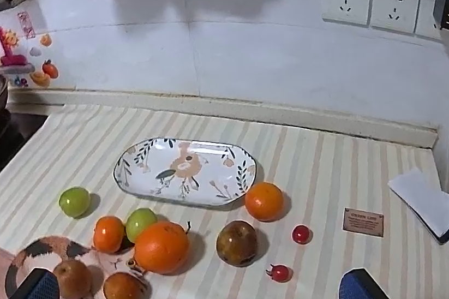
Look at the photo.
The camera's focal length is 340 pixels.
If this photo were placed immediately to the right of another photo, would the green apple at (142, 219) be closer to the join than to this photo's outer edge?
yes
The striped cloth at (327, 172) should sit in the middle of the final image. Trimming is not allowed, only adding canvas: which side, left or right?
right
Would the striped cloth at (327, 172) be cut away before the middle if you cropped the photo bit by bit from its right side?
yes
